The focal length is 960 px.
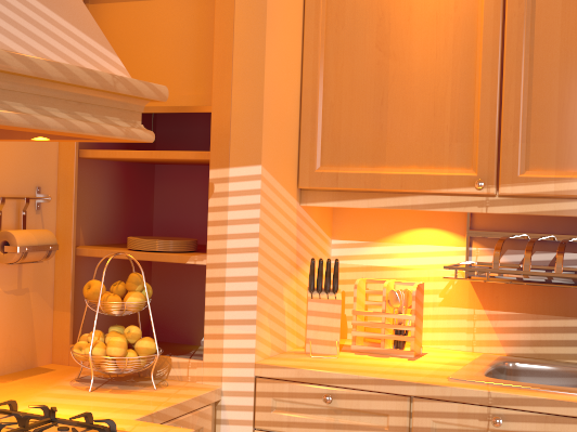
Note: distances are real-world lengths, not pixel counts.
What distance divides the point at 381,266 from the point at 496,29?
88 centimetres

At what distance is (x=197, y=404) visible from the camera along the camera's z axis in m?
2.62

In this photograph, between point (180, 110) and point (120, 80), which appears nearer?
point (120, 80)

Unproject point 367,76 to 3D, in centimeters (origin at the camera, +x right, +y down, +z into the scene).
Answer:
(23, -42, 288)

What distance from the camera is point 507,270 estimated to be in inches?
108

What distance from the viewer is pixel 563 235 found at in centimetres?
297

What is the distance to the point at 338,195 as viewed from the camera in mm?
2936

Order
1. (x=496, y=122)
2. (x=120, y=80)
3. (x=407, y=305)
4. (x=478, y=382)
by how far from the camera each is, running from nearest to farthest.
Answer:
(x=120, y=80) < (x=478, y=382) < (x=496, y=122) < (x=407, y=305)

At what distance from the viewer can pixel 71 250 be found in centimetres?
296

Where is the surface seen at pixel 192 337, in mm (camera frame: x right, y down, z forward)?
(-348, 440, 3473)

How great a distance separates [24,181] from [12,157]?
0.09m

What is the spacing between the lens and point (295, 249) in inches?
117

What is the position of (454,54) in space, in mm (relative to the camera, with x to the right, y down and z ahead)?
(472, -461, 2777)

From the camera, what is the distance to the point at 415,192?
2846mm

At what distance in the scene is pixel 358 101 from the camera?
289 cm

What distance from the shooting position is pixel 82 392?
2590mm

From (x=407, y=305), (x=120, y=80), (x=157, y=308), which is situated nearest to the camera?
(x=120, y=80)

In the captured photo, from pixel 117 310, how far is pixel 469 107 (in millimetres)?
1144

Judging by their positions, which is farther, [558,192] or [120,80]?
[558,192]

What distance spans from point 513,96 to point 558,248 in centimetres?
44

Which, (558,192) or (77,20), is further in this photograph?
(558,192)

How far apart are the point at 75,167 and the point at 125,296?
483mm

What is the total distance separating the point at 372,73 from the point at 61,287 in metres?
1.16
